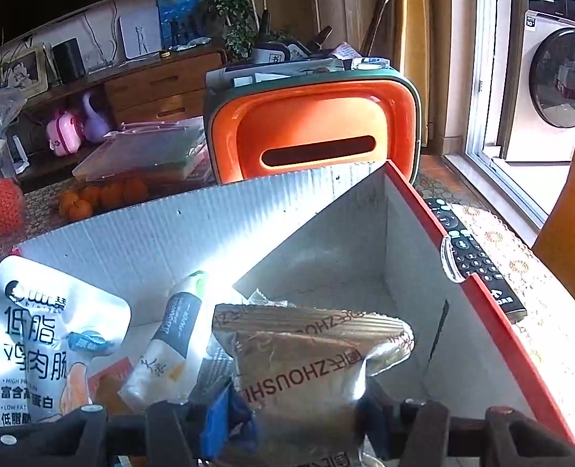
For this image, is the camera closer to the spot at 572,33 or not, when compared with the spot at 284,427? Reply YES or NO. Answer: NO
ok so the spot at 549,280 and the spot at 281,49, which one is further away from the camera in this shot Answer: the spot at 281,49
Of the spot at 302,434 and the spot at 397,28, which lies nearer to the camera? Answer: the spot at 302,434
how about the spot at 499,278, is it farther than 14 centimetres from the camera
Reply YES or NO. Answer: YES
